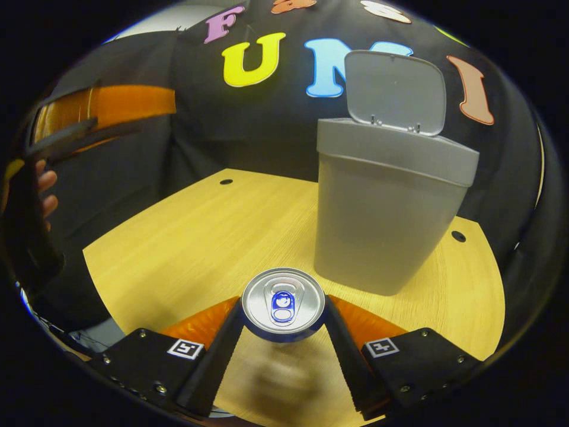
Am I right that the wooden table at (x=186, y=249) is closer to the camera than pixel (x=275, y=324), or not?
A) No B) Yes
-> A
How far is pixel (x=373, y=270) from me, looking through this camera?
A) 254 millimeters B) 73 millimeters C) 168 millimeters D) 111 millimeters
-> A
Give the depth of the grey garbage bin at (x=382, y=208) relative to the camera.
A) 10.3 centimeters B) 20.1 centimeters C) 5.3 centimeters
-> B
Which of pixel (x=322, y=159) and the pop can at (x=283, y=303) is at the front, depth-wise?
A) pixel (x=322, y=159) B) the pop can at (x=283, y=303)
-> B
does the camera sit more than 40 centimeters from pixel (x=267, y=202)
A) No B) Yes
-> B
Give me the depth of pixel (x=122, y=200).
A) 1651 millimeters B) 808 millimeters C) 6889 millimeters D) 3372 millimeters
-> B
